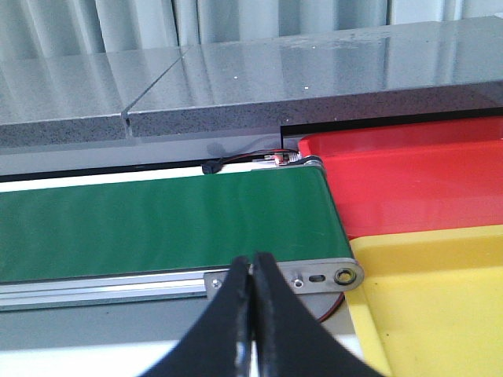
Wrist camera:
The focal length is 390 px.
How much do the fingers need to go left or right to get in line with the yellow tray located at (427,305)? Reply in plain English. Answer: The off-center distance of the yellow tray from the gripper centerline is 5.6 inches right.
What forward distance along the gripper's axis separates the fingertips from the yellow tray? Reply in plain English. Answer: Looking down the gripper's axis, the fingertips are behind the yellow tray by 6.5 inches.
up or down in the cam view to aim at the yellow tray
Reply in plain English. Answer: Judging by the wrist camera, the tool tip reaches alignment with the yellow tray by moving down.
